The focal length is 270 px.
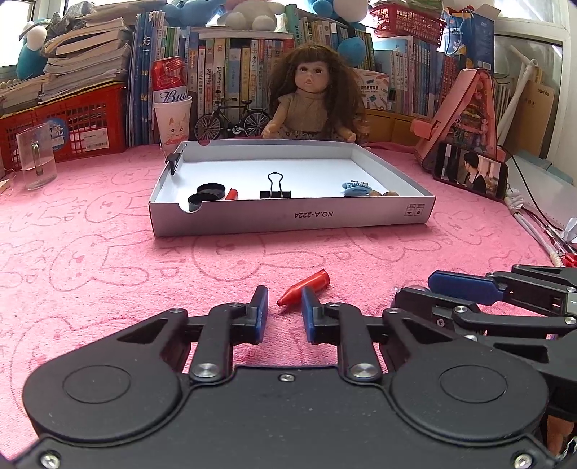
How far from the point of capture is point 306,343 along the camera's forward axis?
151 mm

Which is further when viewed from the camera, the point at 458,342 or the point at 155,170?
the point at 155,170

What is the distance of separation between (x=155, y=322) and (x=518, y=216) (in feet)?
1.74

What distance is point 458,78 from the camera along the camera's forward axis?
44.5 cm

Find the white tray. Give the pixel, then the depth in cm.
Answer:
(289, 217), 24.5 cm

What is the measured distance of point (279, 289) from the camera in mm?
190

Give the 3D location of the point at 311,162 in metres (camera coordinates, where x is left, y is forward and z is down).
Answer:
(-0.041, 0.443, -0.110)

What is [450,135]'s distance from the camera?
1.479 feet

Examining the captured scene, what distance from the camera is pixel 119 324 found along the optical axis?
14.3 centimetres

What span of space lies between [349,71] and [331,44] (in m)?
0.19

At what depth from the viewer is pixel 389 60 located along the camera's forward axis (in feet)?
1.82

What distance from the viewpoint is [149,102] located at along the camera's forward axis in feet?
1.52

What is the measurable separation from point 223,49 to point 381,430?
2.071ft

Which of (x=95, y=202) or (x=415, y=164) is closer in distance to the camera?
(x=95, y=202)

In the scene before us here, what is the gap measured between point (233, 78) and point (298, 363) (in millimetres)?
585

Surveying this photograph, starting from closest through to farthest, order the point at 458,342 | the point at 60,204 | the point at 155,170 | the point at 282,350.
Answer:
1. the point at 458,342
2. the point at 282,350
3. the point at 60,204
4. the point at 155,170

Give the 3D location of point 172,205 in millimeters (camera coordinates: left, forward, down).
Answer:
(97, 212, -19)

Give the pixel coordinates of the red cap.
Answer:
(318, 281)

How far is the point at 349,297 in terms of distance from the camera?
18.7 cm
